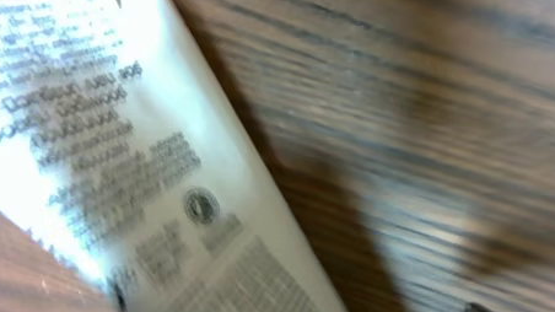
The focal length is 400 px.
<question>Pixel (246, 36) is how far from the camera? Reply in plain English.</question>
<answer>The range from the camera to pixel (246, 36) is 9.7 cm.</answer>
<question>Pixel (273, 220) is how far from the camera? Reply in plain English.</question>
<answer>The range from the camera to pixel (273, 220) is 9.6 cm.</answer>
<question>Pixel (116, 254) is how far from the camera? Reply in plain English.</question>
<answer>The range from the camera to pixel (116, 254) is 6.8 cm.</answer>
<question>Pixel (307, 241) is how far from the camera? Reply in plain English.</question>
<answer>The range from the camera to pixel (307, 241) is 11.0 cm.</answer>
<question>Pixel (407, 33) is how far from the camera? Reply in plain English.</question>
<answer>The range from the camera to pixel (407, 33) is 8.6 cm.</answer>
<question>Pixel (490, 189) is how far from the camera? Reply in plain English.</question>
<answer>The range from the camera to pixel (490, 189) is 9.0 cm.</answer>
